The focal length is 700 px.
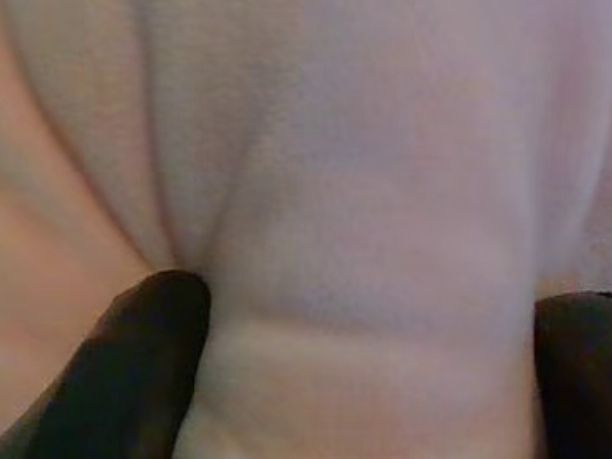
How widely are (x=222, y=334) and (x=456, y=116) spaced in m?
0.037

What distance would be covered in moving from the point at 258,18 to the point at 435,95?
0.022 meters

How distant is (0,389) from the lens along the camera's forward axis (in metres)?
0.099

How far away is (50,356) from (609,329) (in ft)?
0.242

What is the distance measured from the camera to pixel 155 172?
95mm

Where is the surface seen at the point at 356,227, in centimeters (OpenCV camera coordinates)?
(0.6, 0.0, 7.6)

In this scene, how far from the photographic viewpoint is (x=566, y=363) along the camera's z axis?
0.077 meters

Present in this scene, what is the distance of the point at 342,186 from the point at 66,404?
3.6cm

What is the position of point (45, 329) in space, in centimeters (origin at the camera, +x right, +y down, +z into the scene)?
(-3.7, 1.4, 10.0)

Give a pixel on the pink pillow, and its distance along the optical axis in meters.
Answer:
(358, 100), 0.076 meters

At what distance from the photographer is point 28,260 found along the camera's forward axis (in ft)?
0.332

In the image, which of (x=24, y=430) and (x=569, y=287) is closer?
(x=24, y=430)

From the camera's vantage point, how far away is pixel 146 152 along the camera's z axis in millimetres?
95

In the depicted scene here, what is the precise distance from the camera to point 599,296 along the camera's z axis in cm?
8.2

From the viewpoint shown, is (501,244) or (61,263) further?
(61,263)

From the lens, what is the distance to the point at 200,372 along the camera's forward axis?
82 millimetres

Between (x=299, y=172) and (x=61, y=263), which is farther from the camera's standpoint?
(x=61, y=263)

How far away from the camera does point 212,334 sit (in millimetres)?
85
